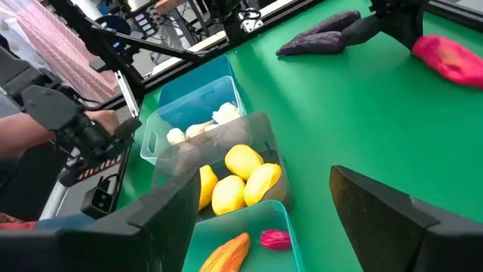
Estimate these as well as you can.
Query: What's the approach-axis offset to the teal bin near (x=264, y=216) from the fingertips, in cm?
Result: 15.6 cm from the fingertips.
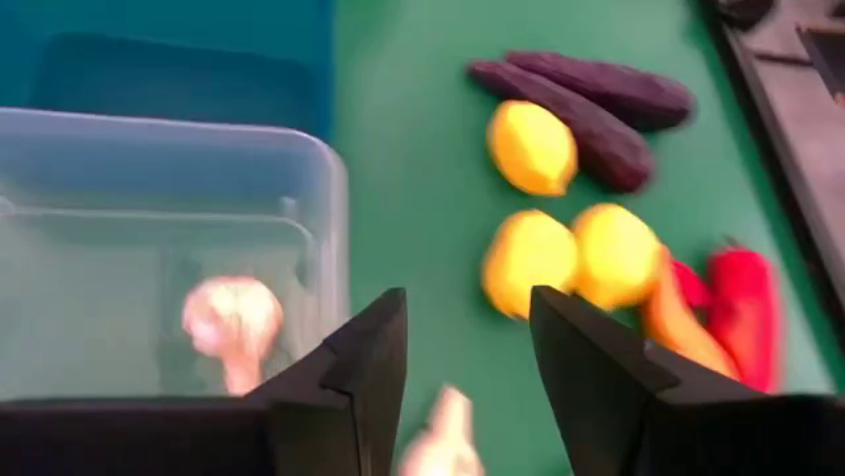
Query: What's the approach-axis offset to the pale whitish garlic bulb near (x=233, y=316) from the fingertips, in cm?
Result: 8.4 cm from the fingertips.
